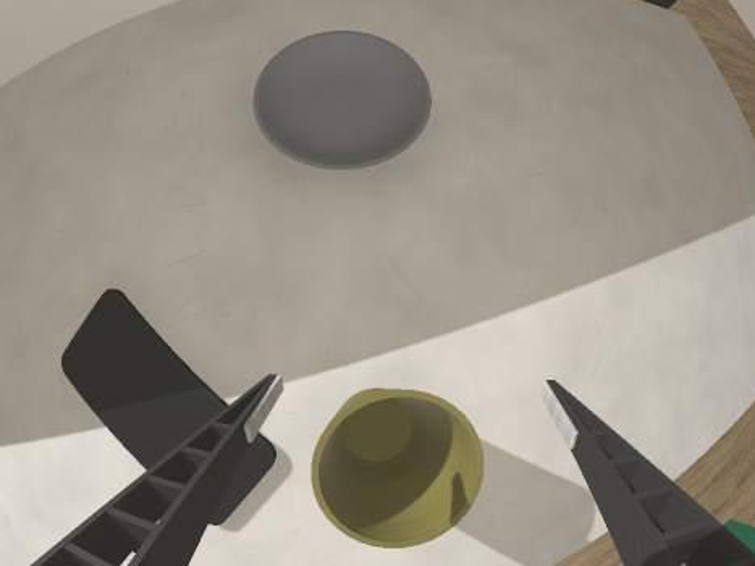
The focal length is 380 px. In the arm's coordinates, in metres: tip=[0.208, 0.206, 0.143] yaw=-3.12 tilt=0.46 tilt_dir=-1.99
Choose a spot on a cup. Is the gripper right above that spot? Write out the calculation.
Cup: at (396, 468)
Spot straight below the gripper: (370, 363)
Offset right in the image ≈ 0.014 m
Offset up in the image ≈ -0.061 m
Image right, in the arm's axes = (cos(yaw), sin(yaw)) = (cos(-3.12), sin(-3.12)) = (-1.000, -0.022)
Image up, in the arm's axes = (-sin(yaw), cos(yaw)) = (0.022, -1.000)
Move = offset right · image right + offset up · image up = 0.014 · (-1.000, -0.022) + (-0.061) · (0.022, -1.000) = (-0.015, 0.061) m
New position = tip + move = (0.208, 0.206) + (-0.015, 0.061) = (0.193, 0.267) m
Length of the move = √((-0.015)² + 0.061²) = 0.063 m
Lined up (within 0.02 m)? 0.063 ≥ 0.02, so no
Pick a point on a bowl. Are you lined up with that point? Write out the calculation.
Bowl: at (341, 101)
Spot straight below the gripper: (370, 363)
Offset right in the image ≈ -0.029 m
Offset up in the image ≈ 0.177 m
Image right, in the arm's axes = (cos(yaw), sin(yaw)) = (cos(-3.12), sin(-3.12)) = (-1.000, -0.022)
Image up, in the arm's axes = (-sin(yaw), cos(yaw)) = (0.022, -1.000)
Move = offset right · image right + offset up · image up = -0.029 · (-1.000, -0.022) + 0.177 · (0.022, -1.000) = (0.033, -0.176) m
New position = tip + move = (0.208, 0.206) + (0.033, -0.176) = (0.241, 0.030) m
Length of the move = √(0.033² + (-0.176)²) = 0.179 m
Lined up (within 0.02 m)? 0.179 ≥ 0.02, so no
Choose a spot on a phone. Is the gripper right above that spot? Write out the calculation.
Phone: at (151, 393)
Spot straight below the gripper: (370, 363)
Offset right in the image ≈ -0.139 m
Offset up in the image ≈ -0.028 m
Image right, in the arm's axes = (cos(yaw), sin(yaw)) = (cos(-3.12), sin(-3.12)) = (-1.000, -0.022)
Image up, in the arm's axes = (-sin(yaw), cos(yaw)) = (0.022, -1.000)
Move = offset right · image right + offset up · image up = -0.139 · (-1.000, -0.022) + (-0.028) · (0.022, -1.000) = (0.138, 0.031) m
New position = tip + move = (0.208, 0.206) + (0.138, 0.031) = (0.346, 0.237) m
Length of the move = √(0.138² + 0.031²) = 0.141 m
Lined up (within 0.02 m)? 0.141 ≥ 0.02, so no
